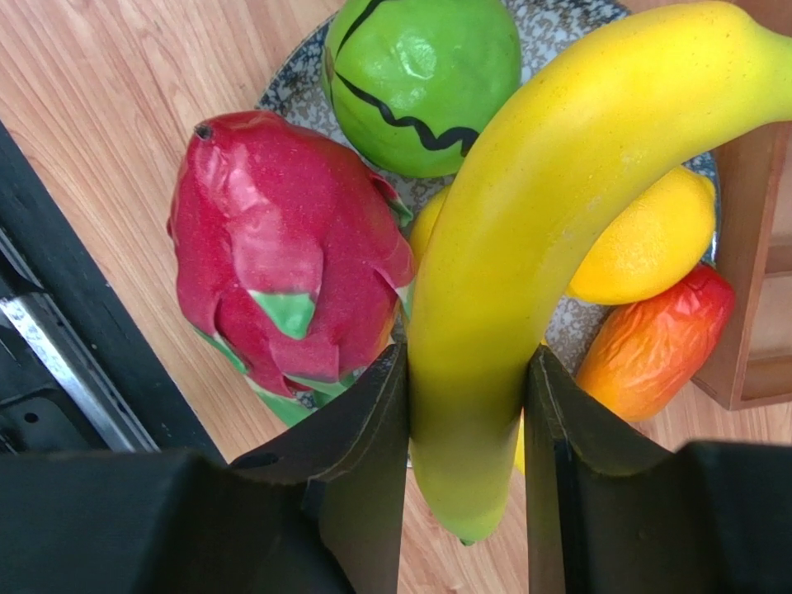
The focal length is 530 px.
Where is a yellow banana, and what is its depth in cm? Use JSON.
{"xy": [537, 235], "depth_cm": 10.2}
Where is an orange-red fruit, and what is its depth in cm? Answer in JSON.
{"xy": [655, 347], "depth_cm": 28.6}
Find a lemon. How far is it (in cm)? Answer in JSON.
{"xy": [649, 241], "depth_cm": 25.0}
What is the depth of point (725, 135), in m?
0.102
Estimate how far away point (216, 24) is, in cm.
24.0
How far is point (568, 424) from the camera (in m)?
0.087
